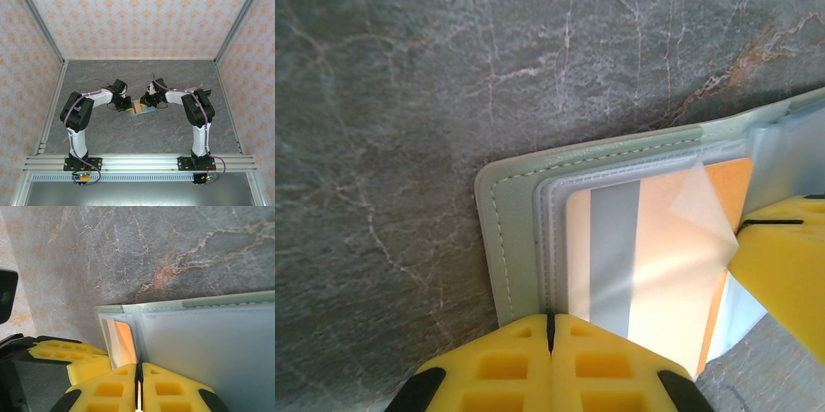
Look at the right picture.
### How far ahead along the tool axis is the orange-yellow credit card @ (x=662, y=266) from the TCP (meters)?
0.011 m.

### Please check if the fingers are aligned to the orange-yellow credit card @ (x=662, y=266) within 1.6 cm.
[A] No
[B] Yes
[A] No

